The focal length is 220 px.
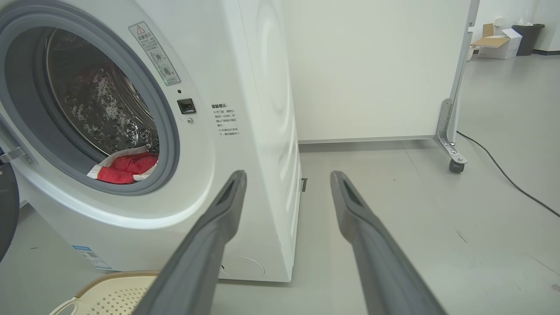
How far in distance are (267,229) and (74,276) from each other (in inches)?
25.35

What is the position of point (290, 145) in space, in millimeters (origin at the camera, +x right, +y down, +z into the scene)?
(39, -77, 588)

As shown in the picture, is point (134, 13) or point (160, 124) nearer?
point (134, 13)

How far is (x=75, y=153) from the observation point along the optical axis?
41.8cm

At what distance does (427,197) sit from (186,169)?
27.97 inches

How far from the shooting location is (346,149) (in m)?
0.97

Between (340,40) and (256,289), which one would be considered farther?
(340,40)

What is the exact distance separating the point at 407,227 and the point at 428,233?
0.05m

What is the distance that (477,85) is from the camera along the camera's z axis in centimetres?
144.4

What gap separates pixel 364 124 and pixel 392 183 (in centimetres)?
26.8

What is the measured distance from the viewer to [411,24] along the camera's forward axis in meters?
0.67

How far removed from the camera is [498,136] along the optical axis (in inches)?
34.65

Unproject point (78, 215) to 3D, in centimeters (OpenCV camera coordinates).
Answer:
(-41.9, 9.1, 44.5)

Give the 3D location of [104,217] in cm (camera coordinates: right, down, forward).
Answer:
(-36.1, 9.4, 44.6)

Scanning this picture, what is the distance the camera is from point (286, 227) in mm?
474

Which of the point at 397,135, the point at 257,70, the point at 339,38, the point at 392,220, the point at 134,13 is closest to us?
the point at 134,13

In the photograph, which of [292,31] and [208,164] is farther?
[292,31]

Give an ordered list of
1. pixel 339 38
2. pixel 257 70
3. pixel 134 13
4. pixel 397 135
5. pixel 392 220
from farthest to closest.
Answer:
1. pixel 397 135
2. pixel 339 38
3. pixel 392 220
4. pixel 257 70
5. pixel 134 13

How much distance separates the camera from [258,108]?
0.997ft

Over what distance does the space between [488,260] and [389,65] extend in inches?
25.63

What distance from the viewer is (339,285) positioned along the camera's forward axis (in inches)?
19.49

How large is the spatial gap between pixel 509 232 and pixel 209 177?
0.76 meters

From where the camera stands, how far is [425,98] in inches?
30.60
